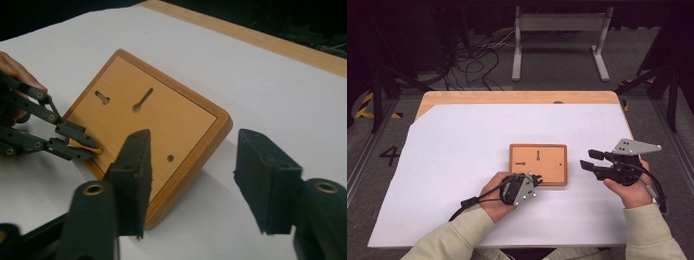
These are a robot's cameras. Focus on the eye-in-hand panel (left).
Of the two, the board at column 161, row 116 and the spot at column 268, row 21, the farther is the spot at column 268, row 21.
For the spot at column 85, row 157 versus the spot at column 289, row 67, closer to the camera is the spot at column 85, row 157.
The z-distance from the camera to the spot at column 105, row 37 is 18.4 inches.
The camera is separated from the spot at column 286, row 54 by 16.3 inches.
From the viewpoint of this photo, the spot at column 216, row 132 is 7.5 inches away.
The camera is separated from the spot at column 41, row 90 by 8.2 inches.
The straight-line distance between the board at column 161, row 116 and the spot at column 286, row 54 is 12.3 inches.
